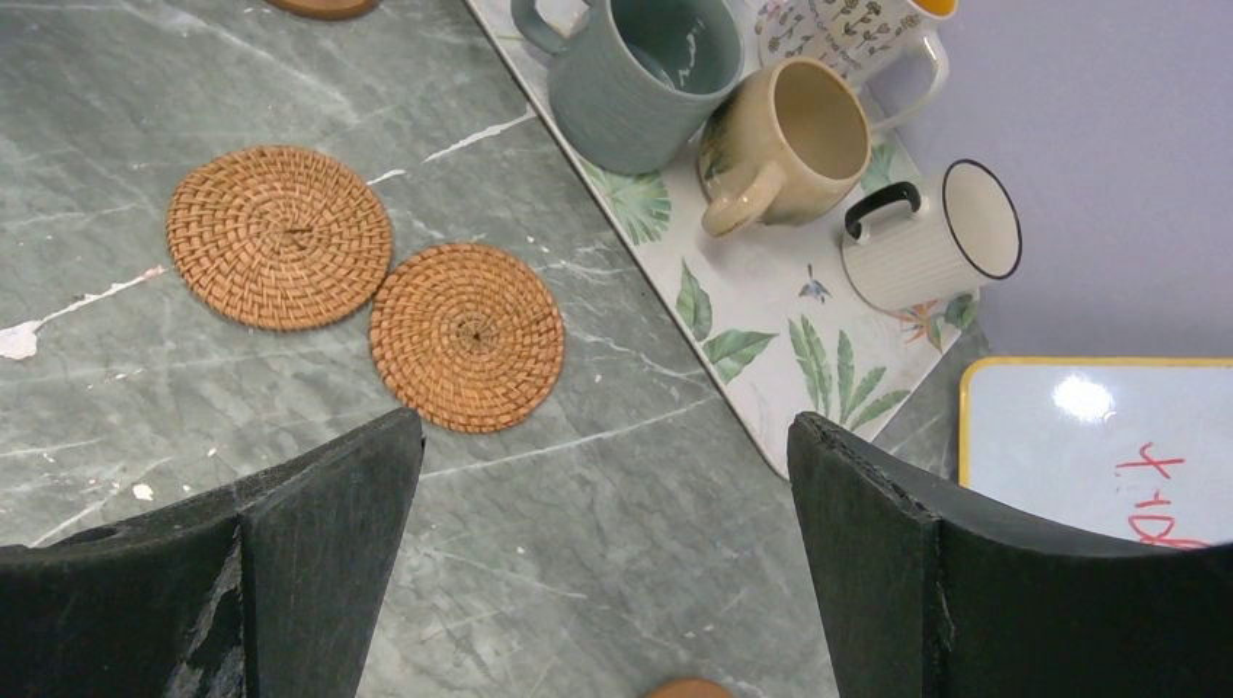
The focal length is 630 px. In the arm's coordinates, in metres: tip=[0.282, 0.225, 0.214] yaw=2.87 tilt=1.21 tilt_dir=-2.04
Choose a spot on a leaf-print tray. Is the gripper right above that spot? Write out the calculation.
Leaf-print tray: at (803, 352)
Spot straight below the gripper: (439, 485)
Error right in the picture ~ 0.249 m
Error up in the picture ~ 0.104 m
Picture right, in the arm's axes = (cos(yaw), sin(yaw)) = (cos(2.87), sin(2.87)) = (-0.963, 0.268)
Picture up, in the arm's axes = (-sin(yaw), cos(yaw)) = (-0.268, -0.963)
Move = error right * picture right + error up * picture up = 0.249 * (-0.963, 0.268) + 0.104 * (-0.268, -0.963) = (-0.268, -0.033) m
New position = tip + move = (0.282, 0.225) + (-0.268, -0.033) = (0.014, 0.192) m
Distance to move = sqrt((-0.268)**2 + (-0.033)**2) = 0.270 m
Lined up (within 0.02 m)? 0.270 >= 0.02, so no
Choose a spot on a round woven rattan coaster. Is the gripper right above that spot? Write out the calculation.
Round woven rattan coaster: at (279, 233)
Spot straight below the gripper: (439, 485)
Error right in the picture ~ -0.090 m
Error up in the picture ~ 0.119 m
Picture right, in the arm's axes = (cos(yaw), sin(yaw)) = (cos(2.87), sin(2.87)) = (-0.963, 0.268)
Picture up, in the arm's axes = (-sin(yaw), cos(yaw)) = (-0.268, -0.963)
Move = error right * picture right + error up * picture up = -0.090 * (-0.963, 0.268) + 0.119 * (-0.268, -0.963) = (0.055, -0.139) m
New position = tip + move = (0.282, 0.225) + (0.055, -0.139) = (0.337, 0.086) m
Distance to move = sqrt(0.055**2 + (-0.139)**2) = 0.149 m
Lined up (within 0.02 m)? 0.149 >= 0.02, so no
